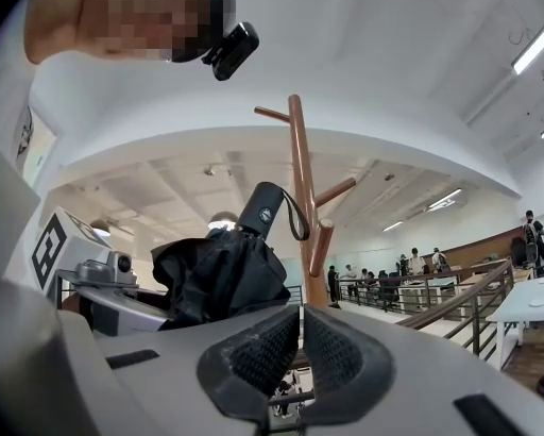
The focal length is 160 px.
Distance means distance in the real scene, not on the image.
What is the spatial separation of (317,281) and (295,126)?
0.31m

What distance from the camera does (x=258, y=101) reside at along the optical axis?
38.60 inches

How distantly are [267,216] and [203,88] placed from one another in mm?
1376

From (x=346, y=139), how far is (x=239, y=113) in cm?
76.6

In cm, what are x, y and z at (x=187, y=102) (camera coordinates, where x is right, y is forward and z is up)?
(-63.6, 98.9, 82.3)

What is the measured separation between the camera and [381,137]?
0.96 metres

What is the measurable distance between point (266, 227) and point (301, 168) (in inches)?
6.05

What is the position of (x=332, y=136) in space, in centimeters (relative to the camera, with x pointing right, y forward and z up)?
(40.5, 100.8, 58.1)

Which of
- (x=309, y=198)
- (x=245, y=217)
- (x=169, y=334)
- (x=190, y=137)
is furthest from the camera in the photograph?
(x=190, y=137)

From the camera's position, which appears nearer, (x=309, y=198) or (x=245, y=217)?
(x=245, y=217)

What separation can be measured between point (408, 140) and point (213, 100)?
5.104 feet

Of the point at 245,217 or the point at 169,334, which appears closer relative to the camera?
the point at 169,334

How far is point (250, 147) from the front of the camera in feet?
3.73

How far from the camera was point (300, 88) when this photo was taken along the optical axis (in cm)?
100.9

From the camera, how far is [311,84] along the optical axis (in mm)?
1022

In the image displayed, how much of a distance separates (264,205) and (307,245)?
0.311 ft

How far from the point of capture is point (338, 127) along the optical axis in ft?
3.14

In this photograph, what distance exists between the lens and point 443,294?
1.75m

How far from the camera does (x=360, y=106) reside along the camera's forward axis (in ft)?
3.32

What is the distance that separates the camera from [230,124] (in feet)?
3.12

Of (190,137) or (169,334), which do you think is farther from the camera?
(190,137)

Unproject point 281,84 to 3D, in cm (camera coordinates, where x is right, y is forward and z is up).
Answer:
(3.0, 101.1, 99.7)

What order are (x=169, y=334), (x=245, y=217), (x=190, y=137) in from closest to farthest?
(x=169, y=334) < (x=245, y=217) < (x=190, y=137)
